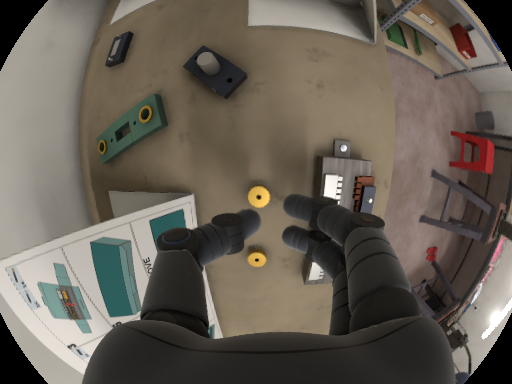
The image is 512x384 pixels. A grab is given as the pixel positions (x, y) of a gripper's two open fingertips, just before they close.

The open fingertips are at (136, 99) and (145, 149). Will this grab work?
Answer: Yes

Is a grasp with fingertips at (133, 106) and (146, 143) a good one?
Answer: Yes

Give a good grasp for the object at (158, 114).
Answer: [[125, 108], [134, 155]]

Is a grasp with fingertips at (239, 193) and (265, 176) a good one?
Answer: No

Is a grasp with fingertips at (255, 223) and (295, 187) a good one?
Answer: No

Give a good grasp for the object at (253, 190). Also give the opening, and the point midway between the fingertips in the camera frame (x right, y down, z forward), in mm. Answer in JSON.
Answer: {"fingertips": [[240, 190], [278, 197]], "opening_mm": 50, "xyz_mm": [5, 3, 217]}

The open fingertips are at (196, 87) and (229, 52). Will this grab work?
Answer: Yes

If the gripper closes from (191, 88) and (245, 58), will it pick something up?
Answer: Yes

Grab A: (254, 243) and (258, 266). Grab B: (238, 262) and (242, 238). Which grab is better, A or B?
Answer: A

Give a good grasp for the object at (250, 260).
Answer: [[240, 253], [273, 256]]

